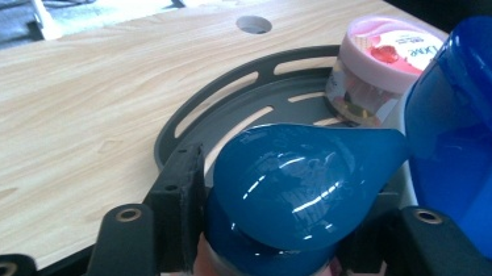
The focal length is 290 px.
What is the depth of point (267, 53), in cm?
35.3
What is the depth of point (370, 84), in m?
0.241
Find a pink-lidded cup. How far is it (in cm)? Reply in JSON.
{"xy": [390, 47], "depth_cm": 24.4}
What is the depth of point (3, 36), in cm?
134.5
